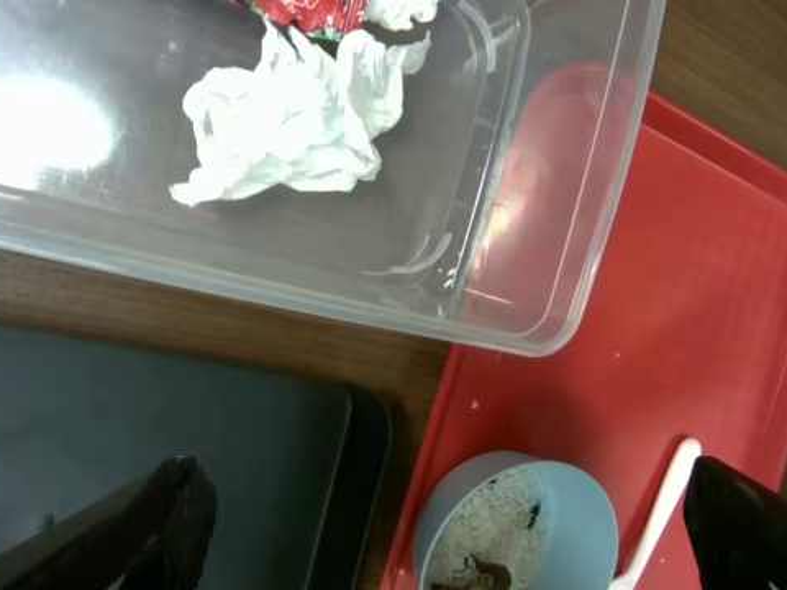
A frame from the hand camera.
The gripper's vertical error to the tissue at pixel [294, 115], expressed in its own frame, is 4 centimeters up.
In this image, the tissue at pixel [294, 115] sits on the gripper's left.
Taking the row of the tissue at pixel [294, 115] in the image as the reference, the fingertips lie below it.
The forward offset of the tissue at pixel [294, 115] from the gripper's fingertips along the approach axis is 15 centimeters.
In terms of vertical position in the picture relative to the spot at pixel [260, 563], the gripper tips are further up.
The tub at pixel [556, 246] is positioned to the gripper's right.
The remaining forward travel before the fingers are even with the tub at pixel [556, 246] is 13 centimeters.
